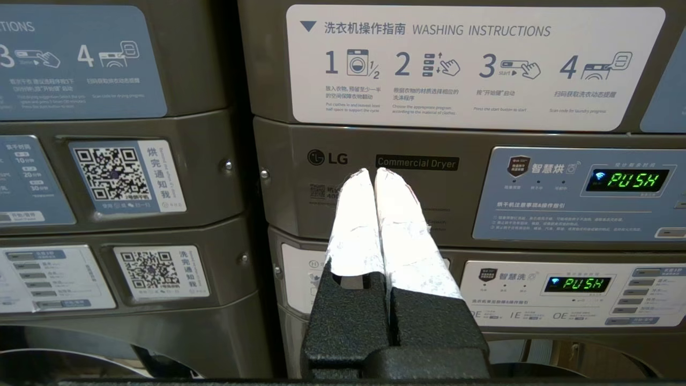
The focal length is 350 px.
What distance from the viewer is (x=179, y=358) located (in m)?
0.519

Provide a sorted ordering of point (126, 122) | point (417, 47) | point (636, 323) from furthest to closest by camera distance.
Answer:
point (636, 323) → point (126, 122) → point (417, 47)

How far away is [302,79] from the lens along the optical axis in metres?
0.298

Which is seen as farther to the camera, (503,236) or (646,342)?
(646,342)

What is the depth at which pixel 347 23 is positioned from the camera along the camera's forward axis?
273mm

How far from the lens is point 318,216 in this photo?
370 millimetres

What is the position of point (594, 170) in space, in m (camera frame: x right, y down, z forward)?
(0.233, -0.021, 0.321)

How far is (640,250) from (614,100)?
191mm

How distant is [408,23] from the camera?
0.270 m

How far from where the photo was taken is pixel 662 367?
489 millimetres

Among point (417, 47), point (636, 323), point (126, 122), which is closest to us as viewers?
point (417, 47)

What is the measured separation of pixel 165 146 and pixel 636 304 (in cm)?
56.4

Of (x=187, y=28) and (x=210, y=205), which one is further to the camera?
(x=210, y=205)

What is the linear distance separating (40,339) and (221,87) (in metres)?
0.464

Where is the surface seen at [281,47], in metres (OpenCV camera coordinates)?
(-0.052, -0.121, 0.288)

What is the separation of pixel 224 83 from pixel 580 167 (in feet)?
1.159

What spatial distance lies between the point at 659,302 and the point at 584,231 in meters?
0.165

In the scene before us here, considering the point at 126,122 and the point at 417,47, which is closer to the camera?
the point at 417,47

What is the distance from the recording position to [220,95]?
35.3 centimetres

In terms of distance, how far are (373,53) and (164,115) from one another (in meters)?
0.208

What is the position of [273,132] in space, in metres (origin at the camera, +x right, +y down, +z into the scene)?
(-0.068, -0.059, 0.336)

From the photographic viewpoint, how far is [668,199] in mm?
335

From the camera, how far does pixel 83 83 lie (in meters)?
0.314
